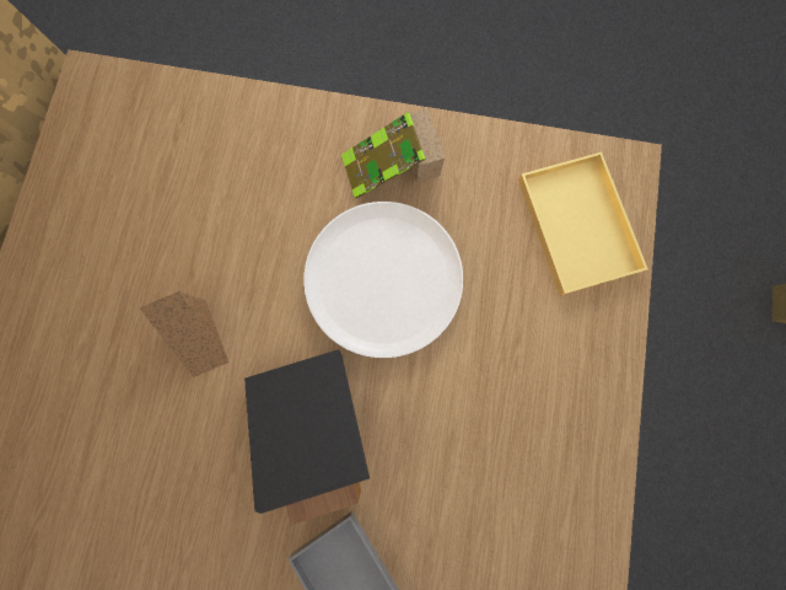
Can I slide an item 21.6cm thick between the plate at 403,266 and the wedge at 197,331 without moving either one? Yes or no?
no
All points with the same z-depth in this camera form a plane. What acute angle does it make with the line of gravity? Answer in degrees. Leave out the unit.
81
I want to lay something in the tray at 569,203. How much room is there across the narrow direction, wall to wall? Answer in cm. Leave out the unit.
10.0
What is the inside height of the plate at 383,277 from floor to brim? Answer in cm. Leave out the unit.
1.2
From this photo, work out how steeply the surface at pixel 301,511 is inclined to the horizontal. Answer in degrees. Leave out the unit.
0
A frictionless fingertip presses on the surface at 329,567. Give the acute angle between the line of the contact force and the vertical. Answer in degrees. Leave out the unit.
0
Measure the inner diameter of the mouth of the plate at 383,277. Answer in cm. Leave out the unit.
18.7
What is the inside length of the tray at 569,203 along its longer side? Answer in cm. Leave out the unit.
15.1
